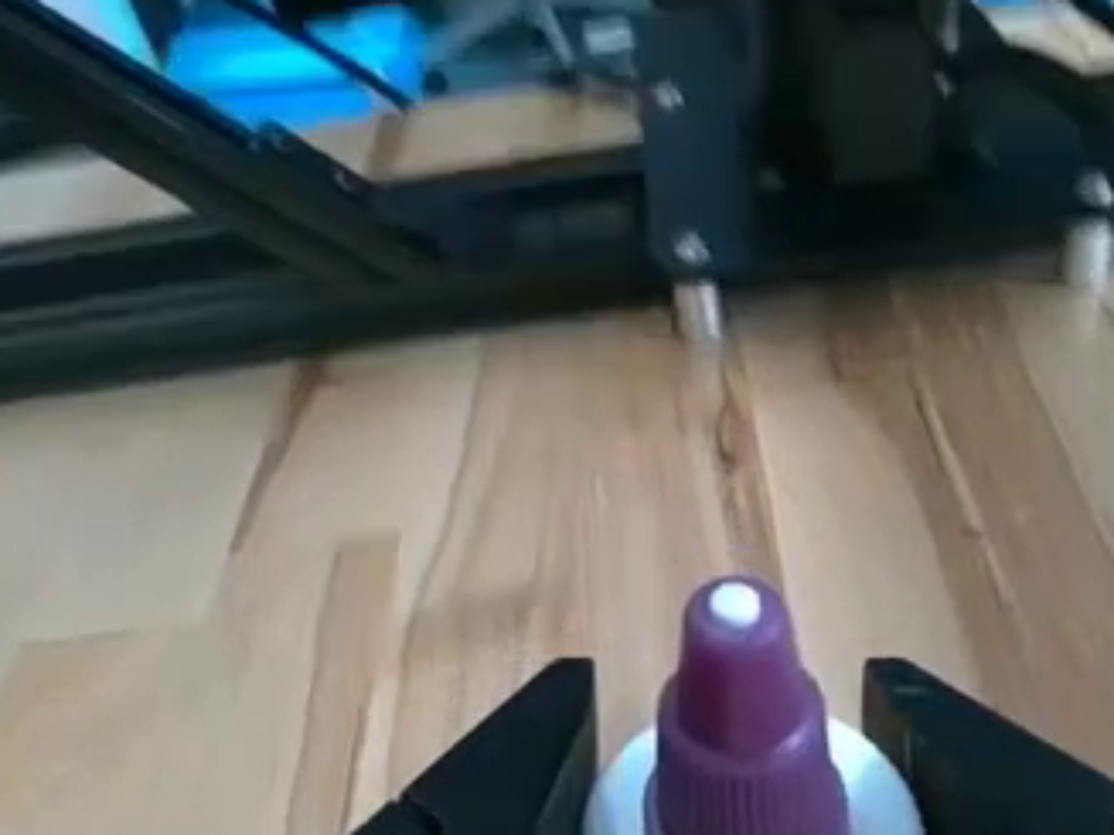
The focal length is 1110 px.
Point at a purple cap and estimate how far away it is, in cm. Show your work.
Pixel: (747, 816)
Edges: (659, 757), (825, 739)
Size in pixels = √((825 − 659)² + (757 − 739)²) = 167 px
Actual size ≈ 1.2 cm
Distance from the camera = focal length × actual size / size in pixels = 1110 × 1.2 / 167 = 8.0 cm
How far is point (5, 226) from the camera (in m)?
0.417
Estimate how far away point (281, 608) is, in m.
0.249
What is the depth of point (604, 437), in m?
0.277
